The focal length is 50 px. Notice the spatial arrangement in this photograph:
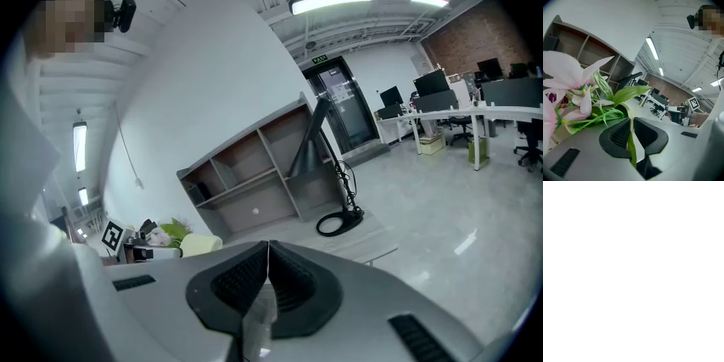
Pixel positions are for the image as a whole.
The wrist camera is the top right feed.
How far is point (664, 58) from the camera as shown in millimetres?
2349

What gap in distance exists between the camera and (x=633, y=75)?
56.9cm

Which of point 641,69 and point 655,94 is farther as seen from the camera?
point 641,69

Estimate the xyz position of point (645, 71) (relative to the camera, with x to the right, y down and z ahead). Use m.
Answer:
(1.331, -1.997, 5.408)

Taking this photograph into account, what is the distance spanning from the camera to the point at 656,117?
246.5 centimetres

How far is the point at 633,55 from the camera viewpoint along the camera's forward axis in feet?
2.37

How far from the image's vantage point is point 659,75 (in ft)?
15.57

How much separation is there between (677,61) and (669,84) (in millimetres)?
2677

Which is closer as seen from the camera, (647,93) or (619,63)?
(619,63)

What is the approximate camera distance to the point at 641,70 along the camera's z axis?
5.00 meters

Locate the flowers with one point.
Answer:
[571,88]

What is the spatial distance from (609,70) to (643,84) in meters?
2.52

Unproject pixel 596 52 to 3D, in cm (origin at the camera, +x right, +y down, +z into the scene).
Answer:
(-34.5, -36.6, 38.2)

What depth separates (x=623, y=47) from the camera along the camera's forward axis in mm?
543

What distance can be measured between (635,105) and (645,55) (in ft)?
10.04

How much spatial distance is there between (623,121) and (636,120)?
0.03 m

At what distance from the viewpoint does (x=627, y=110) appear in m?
0.11

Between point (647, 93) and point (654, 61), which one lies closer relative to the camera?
point (647, 93)
